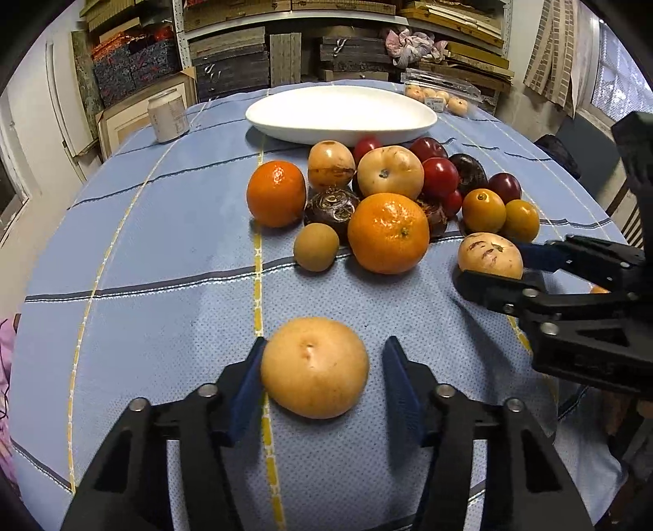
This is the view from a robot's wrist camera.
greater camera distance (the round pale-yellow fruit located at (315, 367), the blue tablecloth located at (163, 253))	blue tablecloth
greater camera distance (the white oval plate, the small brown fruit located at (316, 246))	white oval plate
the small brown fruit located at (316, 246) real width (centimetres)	2.6
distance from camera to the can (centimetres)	28.7
